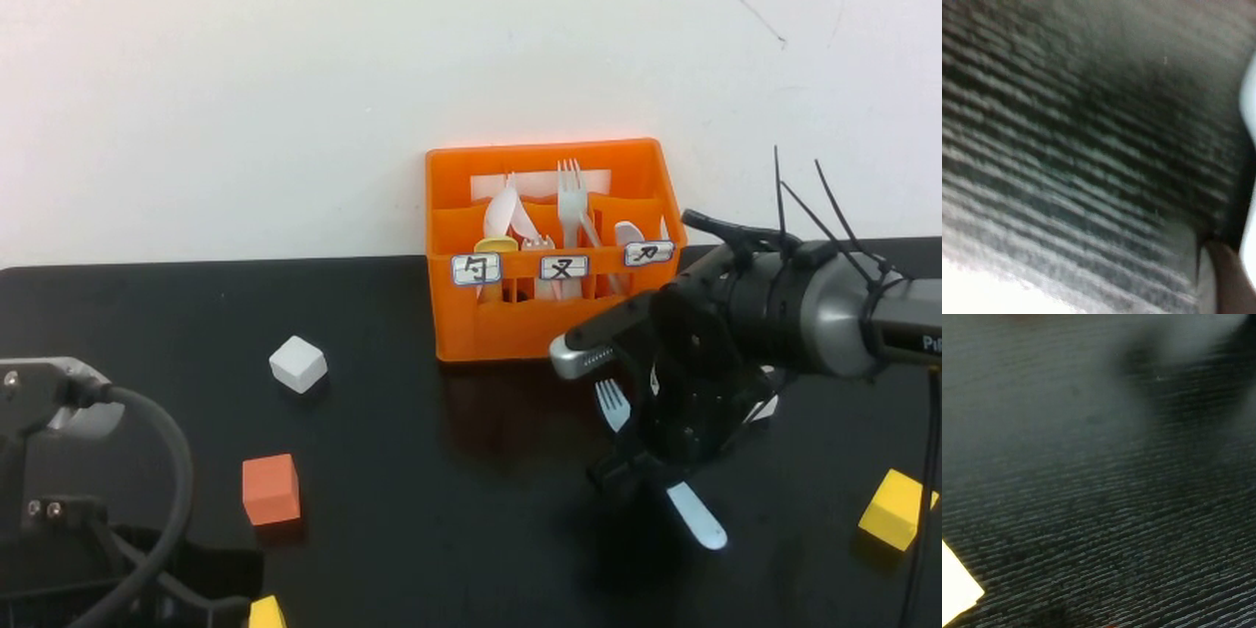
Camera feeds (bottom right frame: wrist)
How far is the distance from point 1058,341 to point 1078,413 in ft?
0.173

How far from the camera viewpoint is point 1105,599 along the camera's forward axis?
344mm

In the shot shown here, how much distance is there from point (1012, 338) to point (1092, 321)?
0.060m

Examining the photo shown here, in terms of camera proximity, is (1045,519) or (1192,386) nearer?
(1045,519)

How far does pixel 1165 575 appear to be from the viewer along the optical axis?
36.2 centimetres

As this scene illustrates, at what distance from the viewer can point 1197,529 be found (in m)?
0.382

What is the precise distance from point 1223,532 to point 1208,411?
88mm

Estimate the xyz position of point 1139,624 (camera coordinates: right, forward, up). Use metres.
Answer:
(0.023, 0.344, -0.088)

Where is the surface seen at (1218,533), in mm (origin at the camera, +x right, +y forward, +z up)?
(77, 386, -40)

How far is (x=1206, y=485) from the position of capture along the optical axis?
0.397 metres

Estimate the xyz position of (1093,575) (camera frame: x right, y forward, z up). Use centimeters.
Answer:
(-0.3, 34.7, -6.0)

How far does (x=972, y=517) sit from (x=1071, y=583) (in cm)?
6.6

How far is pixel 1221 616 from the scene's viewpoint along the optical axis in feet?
1.194

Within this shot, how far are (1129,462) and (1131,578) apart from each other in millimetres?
75

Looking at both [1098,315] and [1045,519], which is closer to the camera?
[1045,519]

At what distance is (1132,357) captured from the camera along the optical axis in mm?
418

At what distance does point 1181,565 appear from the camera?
36.8 cm

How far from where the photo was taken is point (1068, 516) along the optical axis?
355 mm

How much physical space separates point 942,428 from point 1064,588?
0.114 m

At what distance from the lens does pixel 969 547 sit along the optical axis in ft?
1.080
